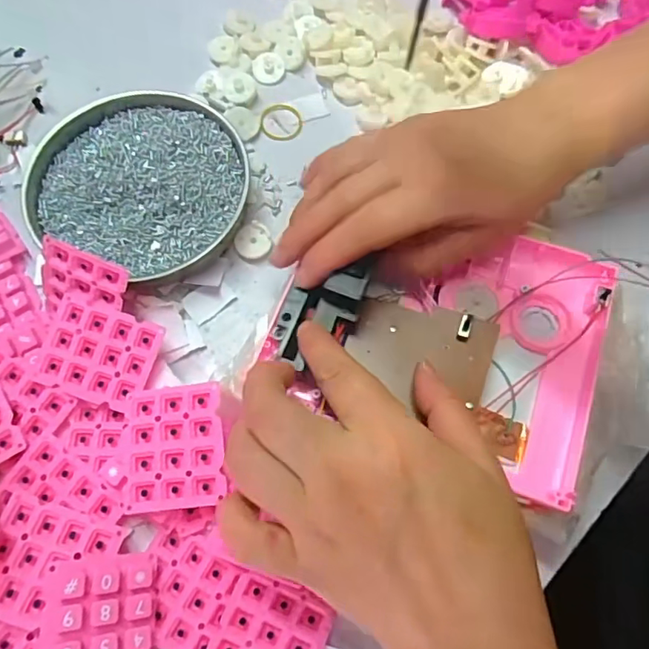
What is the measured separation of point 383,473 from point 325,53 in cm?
31.0

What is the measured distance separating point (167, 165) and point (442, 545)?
271 millimetres

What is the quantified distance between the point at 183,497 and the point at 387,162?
0.189m

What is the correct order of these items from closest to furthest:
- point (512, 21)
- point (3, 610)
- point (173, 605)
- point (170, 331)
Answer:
point (3, 610) < point (173, 605) < point (170, 331) < point (512, 21)

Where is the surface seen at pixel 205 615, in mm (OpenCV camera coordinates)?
(-57, 140, 264)

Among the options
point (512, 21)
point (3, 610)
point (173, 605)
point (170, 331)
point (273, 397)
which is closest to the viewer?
point (273, 397)

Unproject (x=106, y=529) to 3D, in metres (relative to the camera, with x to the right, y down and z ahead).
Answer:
(-0.106, 0.100, 0.263)

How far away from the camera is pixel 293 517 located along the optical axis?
0.208m

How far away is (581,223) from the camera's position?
0.351 m

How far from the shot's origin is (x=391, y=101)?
0.370 meters

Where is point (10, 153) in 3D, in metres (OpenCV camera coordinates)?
(-0.212, -0.115, 0.351)

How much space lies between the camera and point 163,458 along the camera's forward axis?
269mm

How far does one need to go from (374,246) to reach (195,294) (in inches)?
5.02

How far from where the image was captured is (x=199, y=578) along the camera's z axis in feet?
0.884

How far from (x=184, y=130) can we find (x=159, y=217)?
0.199 ft

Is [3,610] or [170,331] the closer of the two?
[3,610]

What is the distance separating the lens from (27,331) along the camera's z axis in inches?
11.95

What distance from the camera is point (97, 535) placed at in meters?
0.261

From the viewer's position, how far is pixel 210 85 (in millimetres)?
373

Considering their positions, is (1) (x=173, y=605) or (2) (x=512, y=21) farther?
(2) (x=512, y=21)

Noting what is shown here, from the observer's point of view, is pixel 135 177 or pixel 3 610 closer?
pixel 3 610

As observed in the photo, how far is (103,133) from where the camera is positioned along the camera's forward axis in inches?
13.71

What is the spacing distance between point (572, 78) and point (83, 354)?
296 mm
